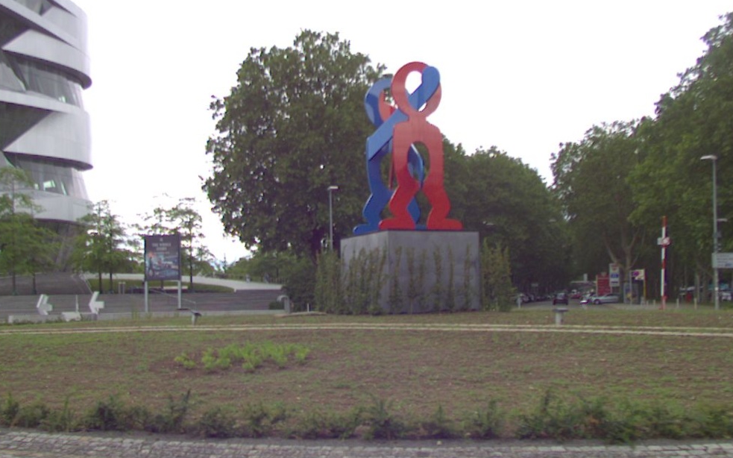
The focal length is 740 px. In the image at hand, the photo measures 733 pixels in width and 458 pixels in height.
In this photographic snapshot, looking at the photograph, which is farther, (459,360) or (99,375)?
(459,360)

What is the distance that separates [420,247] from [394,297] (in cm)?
189

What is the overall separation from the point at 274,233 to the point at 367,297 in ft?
128

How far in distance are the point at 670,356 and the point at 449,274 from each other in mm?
11363

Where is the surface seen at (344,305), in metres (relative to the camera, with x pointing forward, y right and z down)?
(22.42, -0.70, 2.24)

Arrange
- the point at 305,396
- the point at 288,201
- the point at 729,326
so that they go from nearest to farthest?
the point at 305,396, the point at 729,326, the point at 288,201

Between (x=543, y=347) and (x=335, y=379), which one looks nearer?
(x=335, y=379)

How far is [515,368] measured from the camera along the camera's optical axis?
31.5 feet

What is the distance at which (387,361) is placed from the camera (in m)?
10.7

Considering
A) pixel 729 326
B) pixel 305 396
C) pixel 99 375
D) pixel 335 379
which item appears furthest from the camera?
pixel 729 326

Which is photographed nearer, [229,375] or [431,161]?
[229,375]

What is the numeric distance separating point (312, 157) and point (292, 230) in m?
8.55

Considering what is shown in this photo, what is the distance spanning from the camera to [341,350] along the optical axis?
11.8 metres

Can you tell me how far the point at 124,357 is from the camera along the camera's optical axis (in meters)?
11.6

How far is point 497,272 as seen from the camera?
22.0 m

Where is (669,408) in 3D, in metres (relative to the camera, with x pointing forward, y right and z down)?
(6.36, 2.49, 1.45)

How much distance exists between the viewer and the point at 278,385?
8719 millimetres

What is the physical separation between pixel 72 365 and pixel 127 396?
308cm

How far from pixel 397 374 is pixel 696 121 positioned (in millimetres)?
50410

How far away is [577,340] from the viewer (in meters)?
12.4

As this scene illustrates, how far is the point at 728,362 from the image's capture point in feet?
32.6

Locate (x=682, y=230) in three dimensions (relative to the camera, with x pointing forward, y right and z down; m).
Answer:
(61.16, 24.42, 0.27)

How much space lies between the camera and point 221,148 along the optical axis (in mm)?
64129
